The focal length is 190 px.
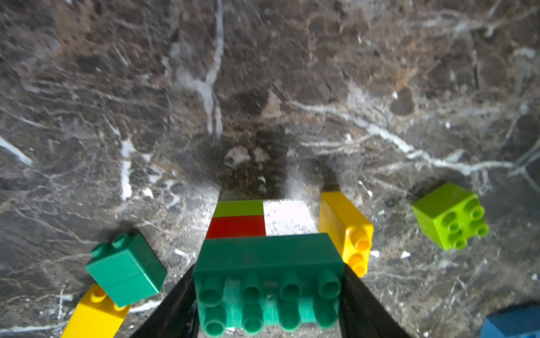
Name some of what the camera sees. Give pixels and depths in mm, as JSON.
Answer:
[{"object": "worktop", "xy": [263, 87], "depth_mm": 112}]

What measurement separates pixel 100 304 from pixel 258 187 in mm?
137

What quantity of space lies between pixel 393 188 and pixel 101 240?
0.214 metres

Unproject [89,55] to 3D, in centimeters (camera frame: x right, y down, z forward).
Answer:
(-9.3, -5.4, 10.0)

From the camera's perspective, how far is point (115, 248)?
0.405ft

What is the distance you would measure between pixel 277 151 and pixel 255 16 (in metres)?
0.071

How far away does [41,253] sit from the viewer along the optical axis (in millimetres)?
132

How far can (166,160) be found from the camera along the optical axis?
4.74 inches

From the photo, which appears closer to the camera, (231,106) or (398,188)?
(231,106)

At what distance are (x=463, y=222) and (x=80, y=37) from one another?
256mm

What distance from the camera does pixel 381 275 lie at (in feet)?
0.547

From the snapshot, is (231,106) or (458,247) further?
(458,247)

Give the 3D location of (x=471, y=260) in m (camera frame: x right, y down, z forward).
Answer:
(0.187, 0.082, 0.171)

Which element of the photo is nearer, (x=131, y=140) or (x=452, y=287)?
(x=131, y=140)

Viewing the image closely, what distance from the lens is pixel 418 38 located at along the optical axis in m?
0.112

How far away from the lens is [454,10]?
109 millimetres

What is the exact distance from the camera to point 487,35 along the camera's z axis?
0.114 meters

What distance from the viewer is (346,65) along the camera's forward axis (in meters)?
0.113
